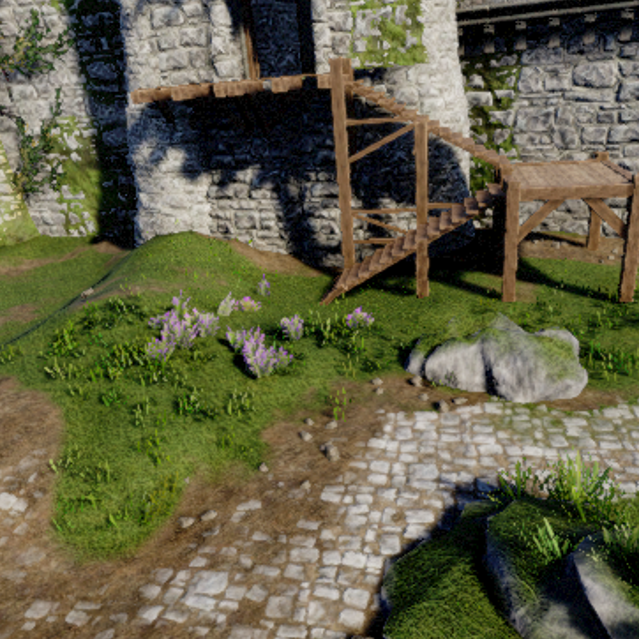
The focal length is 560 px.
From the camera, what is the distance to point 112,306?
14502 millimetres

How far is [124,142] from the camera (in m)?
23.1

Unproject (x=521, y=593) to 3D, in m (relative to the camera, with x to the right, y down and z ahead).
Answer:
(2.31, 3.13, 6.39)

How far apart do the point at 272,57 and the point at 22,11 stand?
9912 mm

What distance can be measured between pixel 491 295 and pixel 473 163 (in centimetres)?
669

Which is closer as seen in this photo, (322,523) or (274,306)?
(322,523)

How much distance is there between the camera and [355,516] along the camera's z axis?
349 inches

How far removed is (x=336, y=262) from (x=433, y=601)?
1352 centimetres

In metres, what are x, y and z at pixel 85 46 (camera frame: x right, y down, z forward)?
(-8.95, -10.47, 21.89)

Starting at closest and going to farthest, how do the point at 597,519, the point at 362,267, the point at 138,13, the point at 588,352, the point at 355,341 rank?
the point at 597,519
the point at 588,352
the point at 355,341
the point at 362,267
the point at 138,13

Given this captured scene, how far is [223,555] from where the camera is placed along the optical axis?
27.1ft

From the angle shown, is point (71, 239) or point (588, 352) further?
point (71, 239)

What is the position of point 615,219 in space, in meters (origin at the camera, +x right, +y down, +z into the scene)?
(7.42, -2.49, 13.93)

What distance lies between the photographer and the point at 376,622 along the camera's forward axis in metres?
7.06

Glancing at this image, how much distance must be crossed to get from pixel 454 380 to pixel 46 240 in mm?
20392

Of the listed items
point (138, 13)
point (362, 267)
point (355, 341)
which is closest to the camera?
point (355, 341)

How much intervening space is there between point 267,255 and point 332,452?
1089 centimetres

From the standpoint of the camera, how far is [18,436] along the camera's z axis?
10252 mm

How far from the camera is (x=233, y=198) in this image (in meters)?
20.0

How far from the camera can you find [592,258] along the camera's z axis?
17486 millimetres

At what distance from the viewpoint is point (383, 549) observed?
819cm

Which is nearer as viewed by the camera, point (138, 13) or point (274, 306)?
point (274, 306)

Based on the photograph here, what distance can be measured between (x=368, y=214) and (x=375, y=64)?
15.0 ft
